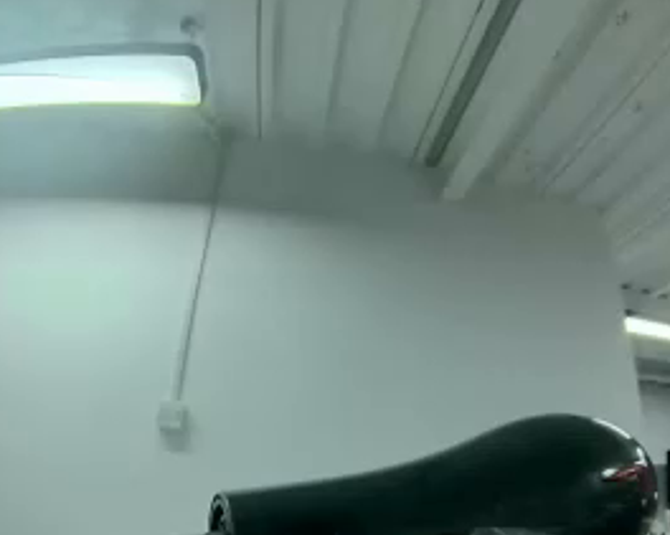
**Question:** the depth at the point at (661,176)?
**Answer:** 159.6 cm

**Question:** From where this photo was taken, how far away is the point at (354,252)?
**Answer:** 150.8 cm

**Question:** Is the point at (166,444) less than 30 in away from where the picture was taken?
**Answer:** no

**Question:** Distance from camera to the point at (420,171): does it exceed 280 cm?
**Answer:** no

